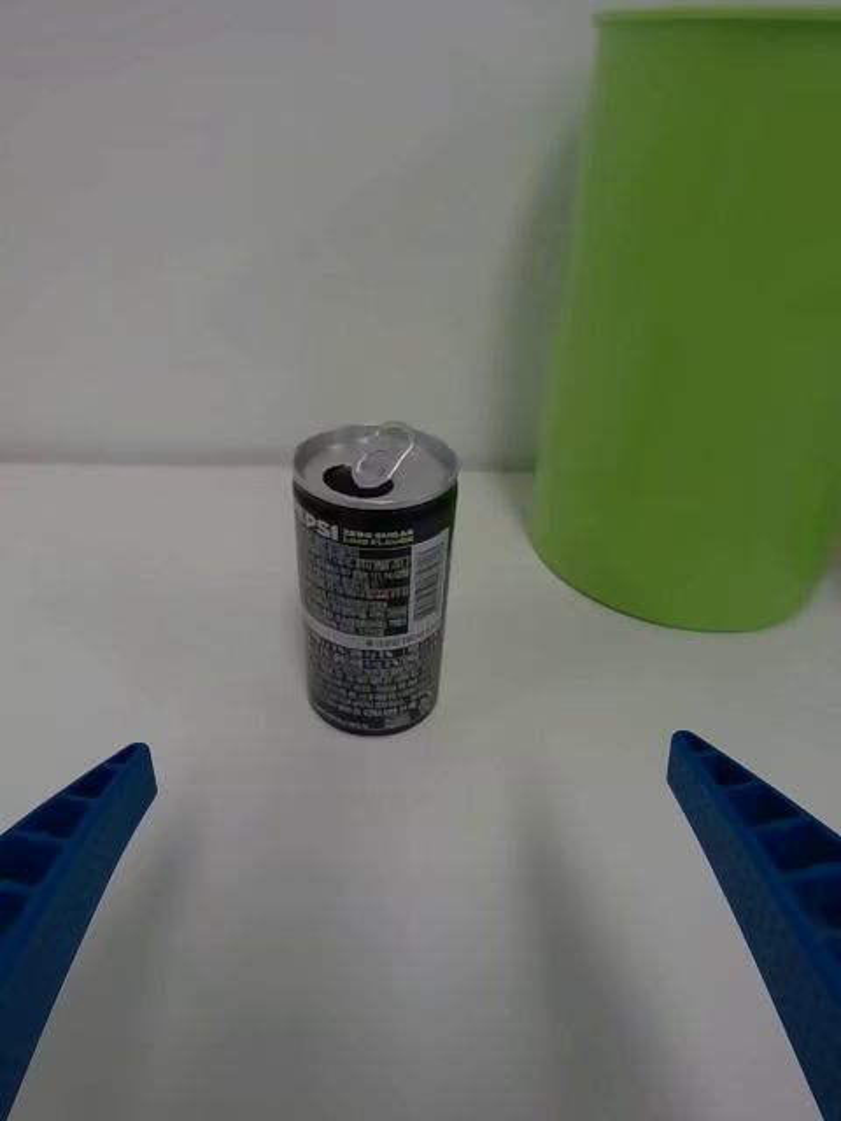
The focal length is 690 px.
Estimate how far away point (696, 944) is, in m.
0.20
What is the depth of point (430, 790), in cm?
23.8
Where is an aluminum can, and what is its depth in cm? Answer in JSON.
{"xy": [372, 577], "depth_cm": 21.1}
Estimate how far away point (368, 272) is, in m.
0.37
